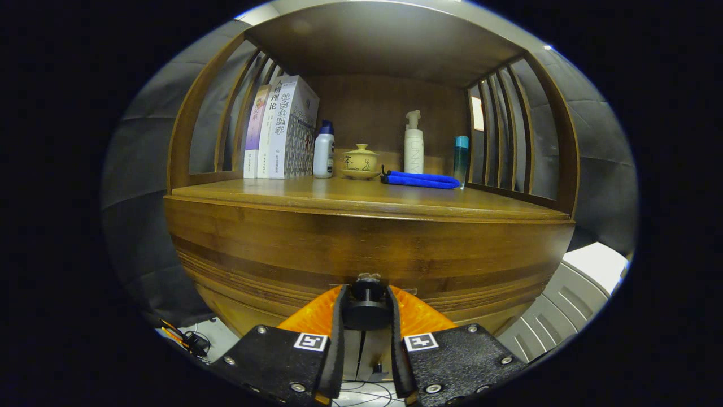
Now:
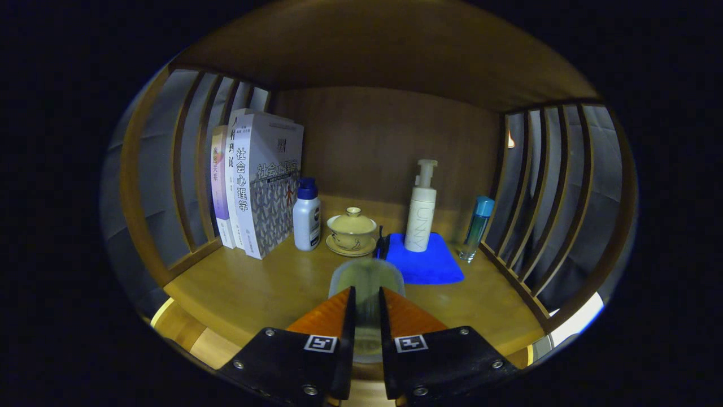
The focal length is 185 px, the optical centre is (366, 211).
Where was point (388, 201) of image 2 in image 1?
[386, 151]
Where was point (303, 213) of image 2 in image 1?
[323, 142]
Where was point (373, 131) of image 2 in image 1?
[371, 102]
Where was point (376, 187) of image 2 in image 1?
[376, 141]
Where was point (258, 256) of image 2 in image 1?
[281, 176]
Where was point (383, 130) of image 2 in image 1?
[378, 101]
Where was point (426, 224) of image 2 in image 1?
[419, 154]
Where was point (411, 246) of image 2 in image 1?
[409, 171]
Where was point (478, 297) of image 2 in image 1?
[478, 195]
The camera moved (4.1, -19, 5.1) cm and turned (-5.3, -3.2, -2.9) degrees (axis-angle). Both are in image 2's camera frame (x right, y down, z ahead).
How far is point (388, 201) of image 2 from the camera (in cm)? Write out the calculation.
Same point in image 1: (386, 151)
Lens distortion: too large to triangulate
Estimated depth ≈ 37.7 cm
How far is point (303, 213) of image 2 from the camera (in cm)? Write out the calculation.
Same point in image 1: (323, 142)
Lens distortion: too large to triangulate
Estimated depth ≈ 26.9 cm
